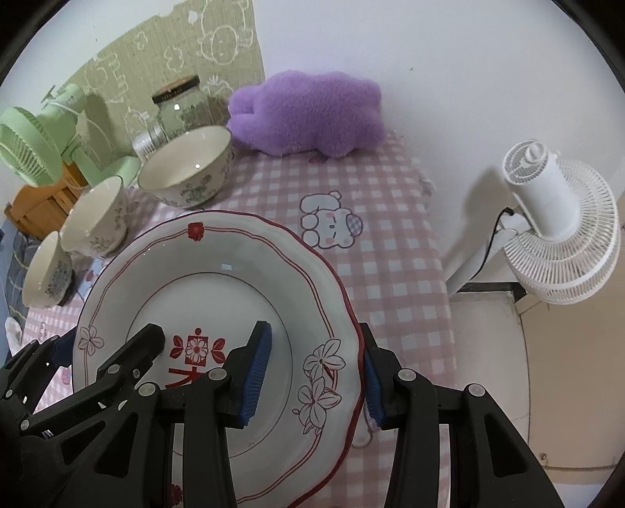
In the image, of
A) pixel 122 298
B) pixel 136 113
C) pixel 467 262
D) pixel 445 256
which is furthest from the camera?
pixel 445 256

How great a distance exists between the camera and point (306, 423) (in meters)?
0.095

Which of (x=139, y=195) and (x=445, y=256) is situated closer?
(x=139, y=195)

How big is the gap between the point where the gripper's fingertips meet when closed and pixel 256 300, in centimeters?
3.8

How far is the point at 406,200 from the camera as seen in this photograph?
0.256 m

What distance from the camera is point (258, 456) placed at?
0.319 ft

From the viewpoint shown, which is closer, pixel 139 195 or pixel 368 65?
pixel 368 65

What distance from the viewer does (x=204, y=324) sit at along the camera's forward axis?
13.5 cm

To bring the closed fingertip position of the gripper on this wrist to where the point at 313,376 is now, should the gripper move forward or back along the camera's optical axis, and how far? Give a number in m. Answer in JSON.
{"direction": "back", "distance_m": 0.025}

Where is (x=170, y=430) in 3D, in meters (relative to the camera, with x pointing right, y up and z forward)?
(-0.051, -0.059, 0.061)

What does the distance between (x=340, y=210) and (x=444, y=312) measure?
0.149 metres

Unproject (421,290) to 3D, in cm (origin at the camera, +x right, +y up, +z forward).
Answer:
(10.0, -2.1, 20.1)

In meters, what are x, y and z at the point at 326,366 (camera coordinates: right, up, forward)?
(0.007, -0.044, 0.101)

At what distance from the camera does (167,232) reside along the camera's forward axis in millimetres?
138

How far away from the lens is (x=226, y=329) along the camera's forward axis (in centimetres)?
13.3

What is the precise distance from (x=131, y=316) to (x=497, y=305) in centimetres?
127.1

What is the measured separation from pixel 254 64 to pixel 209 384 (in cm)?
40.9

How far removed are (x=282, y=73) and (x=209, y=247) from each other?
288mm

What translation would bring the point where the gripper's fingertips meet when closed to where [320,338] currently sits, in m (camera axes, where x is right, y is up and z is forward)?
(0.004, 0.004, -0.021)

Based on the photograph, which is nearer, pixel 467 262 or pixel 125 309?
pixel 125 309

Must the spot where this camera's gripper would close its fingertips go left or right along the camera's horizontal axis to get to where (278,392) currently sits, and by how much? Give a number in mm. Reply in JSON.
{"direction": "left", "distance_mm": 18}

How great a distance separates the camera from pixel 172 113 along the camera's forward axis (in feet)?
0.788

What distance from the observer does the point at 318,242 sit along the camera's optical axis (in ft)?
0.773

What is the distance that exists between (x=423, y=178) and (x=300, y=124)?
0.287 meters

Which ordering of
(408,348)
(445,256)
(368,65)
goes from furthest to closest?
(445,256), (368,65), (408,348)

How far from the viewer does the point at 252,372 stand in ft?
0.277

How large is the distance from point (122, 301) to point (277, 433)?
132 millimetres
